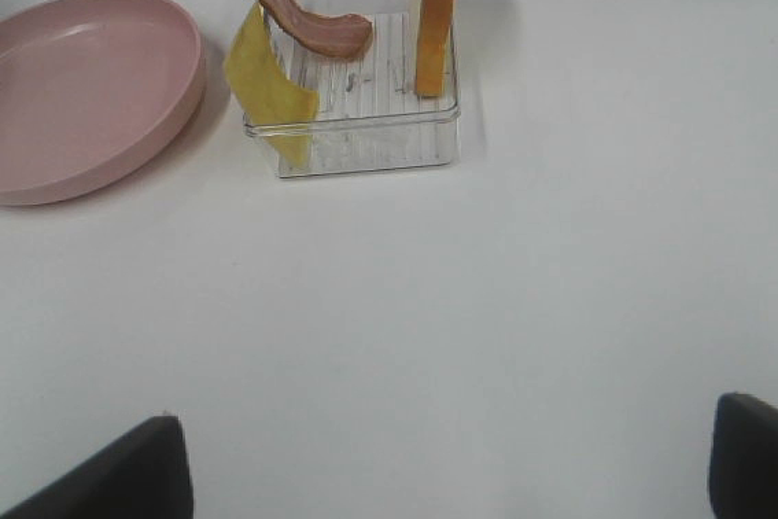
Input: fingers to the cheese slice near [431, 11] how far
Output: ~367 mm
